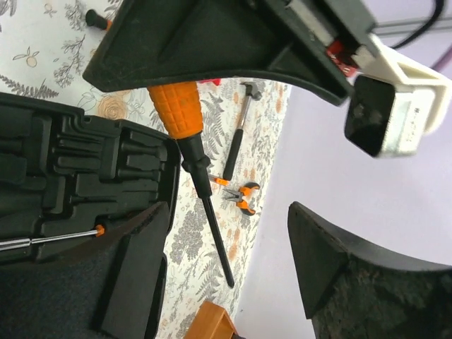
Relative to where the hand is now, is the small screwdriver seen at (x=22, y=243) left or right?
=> left
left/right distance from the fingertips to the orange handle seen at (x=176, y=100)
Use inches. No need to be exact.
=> 1 in left
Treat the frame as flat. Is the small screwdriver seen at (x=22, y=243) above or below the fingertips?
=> below
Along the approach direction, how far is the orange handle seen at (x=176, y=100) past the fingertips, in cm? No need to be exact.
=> 4 cm
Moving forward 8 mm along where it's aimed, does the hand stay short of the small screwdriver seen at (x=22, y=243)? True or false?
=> true
